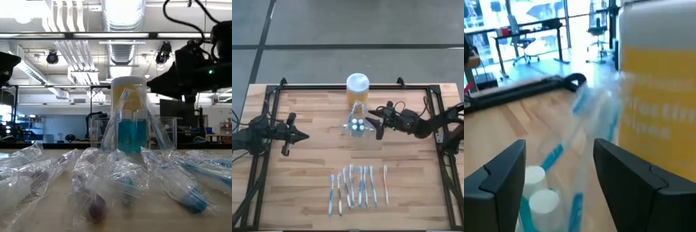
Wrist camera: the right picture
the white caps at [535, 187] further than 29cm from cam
nope
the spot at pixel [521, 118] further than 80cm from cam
nope
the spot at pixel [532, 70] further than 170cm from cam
yep
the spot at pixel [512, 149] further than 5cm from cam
yep
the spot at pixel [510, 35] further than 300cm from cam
yep
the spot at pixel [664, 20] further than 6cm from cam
yep
